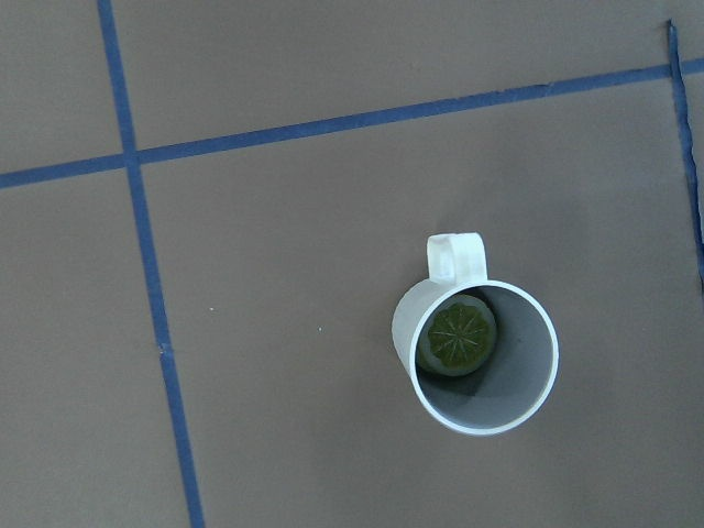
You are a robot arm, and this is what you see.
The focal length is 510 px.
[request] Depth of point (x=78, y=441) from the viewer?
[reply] 0.362 meters
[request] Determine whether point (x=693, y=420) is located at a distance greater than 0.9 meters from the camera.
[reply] no
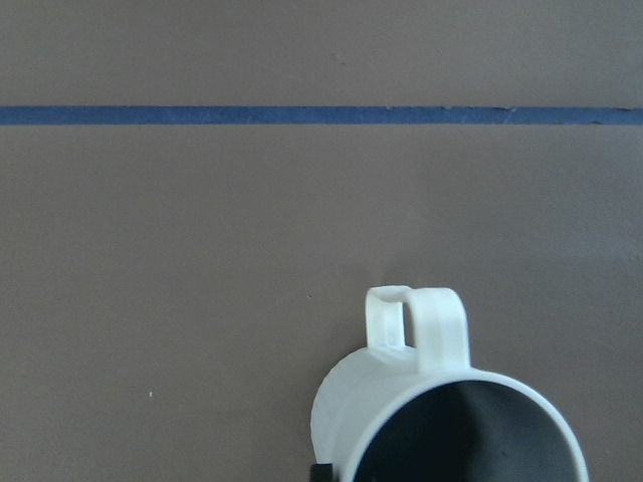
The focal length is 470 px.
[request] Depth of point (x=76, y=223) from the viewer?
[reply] 0.232 meters
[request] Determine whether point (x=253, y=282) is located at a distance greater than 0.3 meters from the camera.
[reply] no
